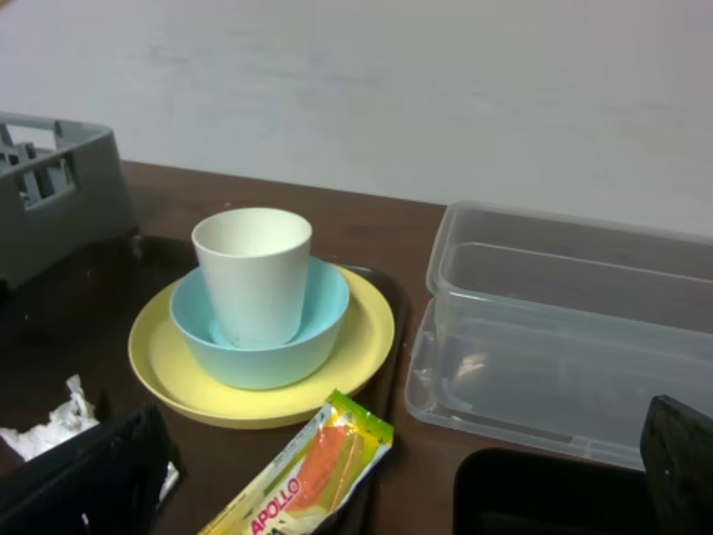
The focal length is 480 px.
How much larger is the depth of the spot at column 539, row 118 than that of the spot at column 676, row 351? Answer in a sentence.
The spot at column 539, row 118 sits 0.285 meters further back.
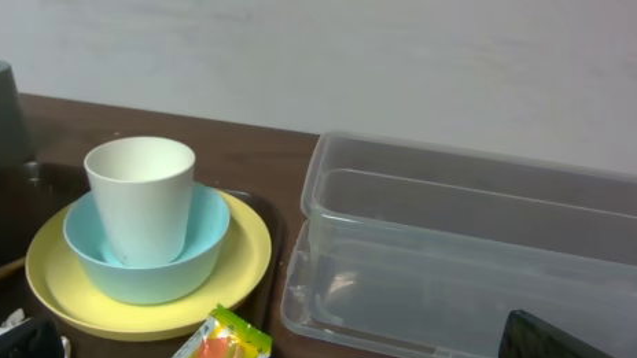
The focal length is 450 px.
How much larger is the depth of the spot at column 348, row 209 than that of the spot at column 109, row 187? Answer in a sentence.
The spot at column 348, row 209 sits 0.101 meters further back.
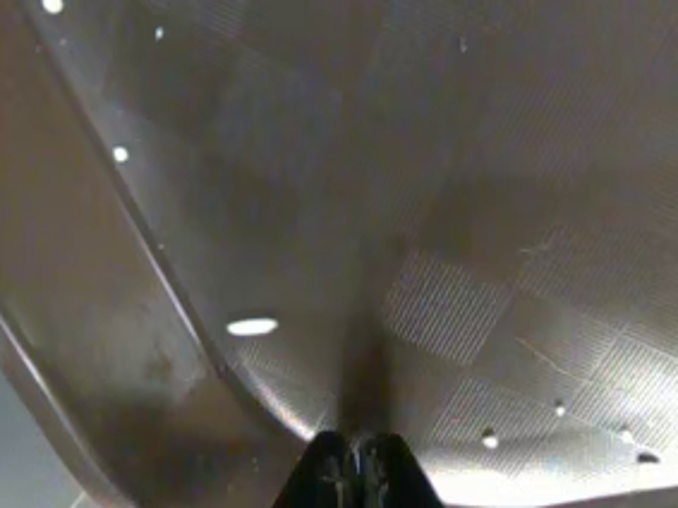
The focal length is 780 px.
How much larger is the depth of the spot at column 621, row 430 than that of the spot at column 660, row 116? Answer in a sentence.
The spot at column 621, row 430 sits 0.025 meters further back.
